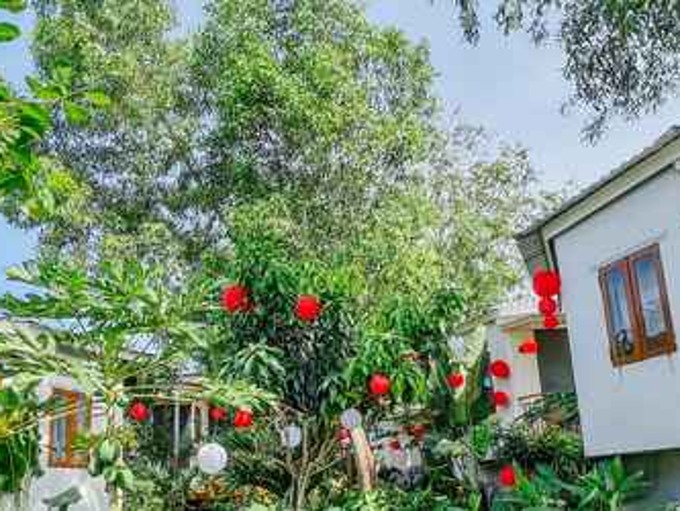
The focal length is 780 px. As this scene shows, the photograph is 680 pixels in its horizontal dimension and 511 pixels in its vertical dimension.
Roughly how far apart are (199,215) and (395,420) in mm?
7015

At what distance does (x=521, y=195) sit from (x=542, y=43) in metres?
14.0

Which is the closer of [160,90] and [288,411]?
[288,411]

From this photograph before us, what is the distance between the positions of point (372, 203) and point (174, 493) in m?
6.70

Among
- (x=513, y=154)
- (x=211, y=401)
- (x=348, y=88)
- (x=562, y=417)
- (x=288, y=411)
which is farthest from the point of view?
(x=513, y=154)

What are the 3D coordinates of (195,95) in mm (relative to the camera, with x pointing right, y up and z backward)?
(-3175, 3500, -16924)

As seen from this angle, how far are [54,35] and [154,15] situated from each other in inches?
93.5

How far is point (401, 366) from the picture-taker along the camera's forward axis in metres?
10.6

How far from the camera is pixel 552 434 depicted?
12.1 meters

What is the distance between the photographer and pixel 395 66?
651 inches

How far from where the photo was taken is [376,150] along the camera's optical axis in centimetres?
1525

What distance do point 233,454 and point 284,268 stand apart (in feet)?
11.7

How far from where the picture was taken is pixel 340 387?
1037 cm

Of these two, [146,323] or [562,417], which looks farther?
[562,417]

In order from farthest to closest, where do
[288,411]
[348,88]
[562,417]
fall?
[348,88] → [562,417] → [288,411]

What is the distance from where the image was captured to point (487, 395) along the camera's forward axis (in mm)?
13349

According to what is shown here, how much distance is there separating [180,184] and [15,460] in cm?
926

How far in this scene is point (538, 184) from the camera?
2220 centimetres

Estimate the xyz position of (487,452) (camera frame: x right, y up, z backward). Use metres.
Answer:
(2.27, -3.06, -12.15)

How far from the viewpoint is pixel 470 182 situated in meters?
21.2

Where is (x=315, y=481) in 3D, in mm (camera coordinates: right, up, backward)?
(-366, -3305, -11401)

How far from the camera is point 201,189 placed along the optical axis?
1621cm

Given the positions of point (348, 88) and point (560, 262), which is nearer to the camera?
point (560, 262)
